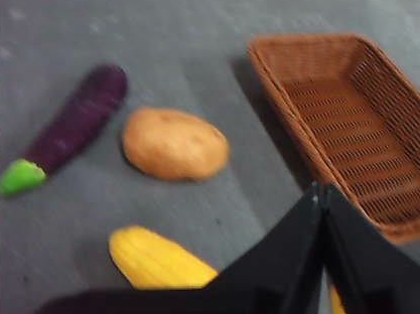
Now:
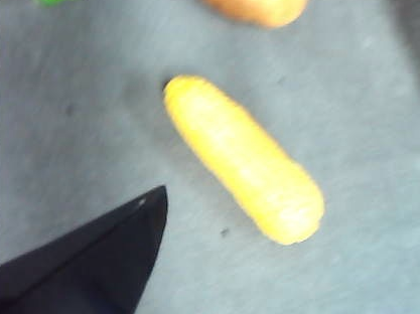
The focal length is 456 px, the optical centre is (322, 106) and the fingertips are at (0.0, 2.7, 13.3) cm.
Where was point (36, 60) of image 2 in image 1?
out of view
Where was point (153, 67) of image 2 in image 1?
[100, 231]
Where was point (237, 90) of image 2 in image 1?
[178, 235]
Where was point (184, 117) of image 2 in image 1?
[126, 258]
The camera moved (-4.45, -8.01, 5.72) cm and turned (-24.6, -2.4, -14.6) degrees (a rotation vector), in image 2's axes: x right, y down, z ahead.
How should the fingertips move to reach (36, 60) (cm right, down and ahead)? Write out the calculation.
Same point in image 1: out of view, so can't triangulate
Depth: about 28.8 cm
Right of the camera: about -17.9 cm
Down from the camera: about -2.9 cm
Offset = (right, down, depth) - fingertips = (-17.9, -2.9, 28.8) - (0.0, 2.7, 13.3) = (-17.9, -5.6, 15.5) cm
If I closed now, would that point be between the fingertips? no
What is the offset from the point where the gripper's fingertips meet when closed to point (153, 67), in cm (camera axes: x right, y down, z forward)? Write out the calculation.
Same point in image 1: (100, 231)
Lens distortion: small
With the camera's turn undone = (100, 231) rotated by (24.6, 2.4, 14.6) degrees = (124, -24)
Shift in y = -24 - 67 = -91 px
Pixels from centre = -24 - 106 = -130 px
Depth = (focal length * move down - pixels from centre * move ahead) / shift = (456 * (-8.01) - (-130) * 5.72) / (-91) = (-3652.56 - (-743.6)) / (-91) = -2908.96 / (-91) = 32.0 cm
Right of the camera = (x - centre x) * depth / focal length = (153 - 322) * 32.0 / 456 = -11.9 cm
Down from the camera = (y - centre y) * depth / focal length = (67 - 106) * 32.0 / 456 = -2.7 cm
Offset = (right, down, depth) - fingertips = (-11.9, -2.7, 32.0) - (0.0, 2.7, 13.3) = (-11.9, -5.4, 18.7) cm
If I closed now, would that point be between the fingertips? no
